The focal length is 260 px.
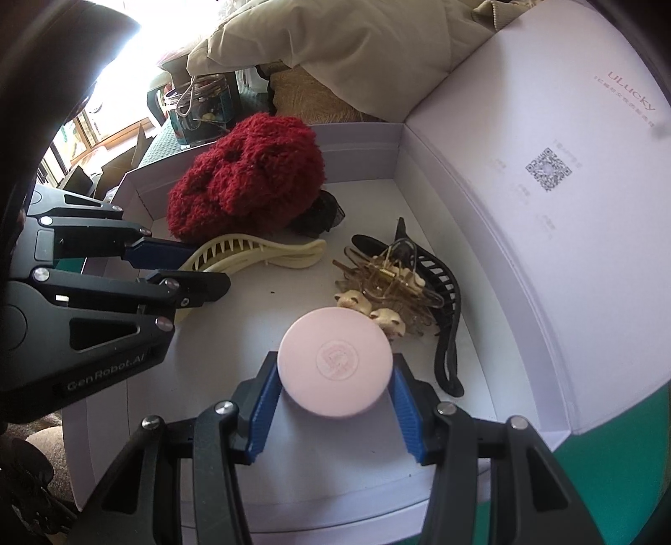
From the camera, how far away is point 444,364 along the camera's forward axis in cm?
12.6

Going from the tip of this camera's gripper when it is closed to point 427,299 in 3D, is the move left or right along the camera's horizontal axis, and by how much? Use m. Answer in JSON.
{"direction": "right", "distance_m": 0.048}

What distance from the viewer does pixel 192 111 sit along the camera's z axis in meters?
0.20

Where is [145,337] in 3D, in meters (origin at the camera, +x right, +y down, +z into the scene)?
(-0.063, 0.016, 0.069)

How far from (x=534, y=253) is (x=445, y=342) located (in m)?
0.07

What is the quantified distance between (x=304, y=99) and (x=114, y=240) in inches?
8.25

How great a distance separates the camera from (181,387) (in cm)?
12.3

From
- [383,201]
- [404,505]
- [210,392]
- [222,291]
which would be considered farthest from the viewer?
[383,201]

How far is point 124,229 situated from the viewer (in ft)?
0.34

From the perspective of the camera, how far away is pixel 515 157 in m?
0.10

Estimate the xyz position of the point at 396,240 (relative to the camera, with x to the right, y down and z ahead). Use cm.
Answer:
(3.9, -3.1, 15.6)

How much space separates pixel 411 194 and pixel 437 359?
0.408 ft

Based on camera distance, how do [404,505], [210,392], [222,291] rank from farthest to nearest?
[222,291] → [210,392] → [404,505]

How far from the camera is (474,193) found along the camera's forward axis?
0.12m

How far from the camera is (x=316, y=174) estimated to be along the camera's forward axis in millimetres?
128

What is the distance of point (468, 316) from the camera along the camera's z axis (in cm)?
14.0

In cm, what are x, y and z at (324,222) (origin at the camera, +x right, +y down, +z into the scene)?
(-0.6, -4.1, 15.3)

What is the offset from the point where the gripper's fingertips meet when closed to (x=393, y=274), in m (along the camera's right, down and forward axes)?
(0.030, -0.044, 0.001)

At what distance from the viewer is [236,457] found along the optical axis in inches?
2.48

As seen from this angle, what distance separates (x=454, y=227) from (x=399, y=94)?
109mm

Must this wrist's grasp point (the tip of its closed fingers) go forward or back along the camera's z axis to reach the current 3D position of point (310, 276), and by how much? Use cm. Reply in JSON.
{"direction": "forward", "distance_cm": 3.1}

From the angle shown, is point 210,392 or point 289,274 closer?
point 210,392

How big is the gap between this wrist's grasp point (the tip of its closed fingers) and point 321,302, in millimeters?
38

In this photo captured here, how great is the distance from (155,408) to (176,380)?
0.96 inches

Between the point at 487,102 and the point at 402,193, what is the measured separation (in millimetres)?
106

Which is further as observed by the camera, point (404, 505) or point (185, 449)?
point (404, 505)

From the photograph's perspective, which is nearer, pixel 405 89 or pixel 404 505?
pixel 404 505
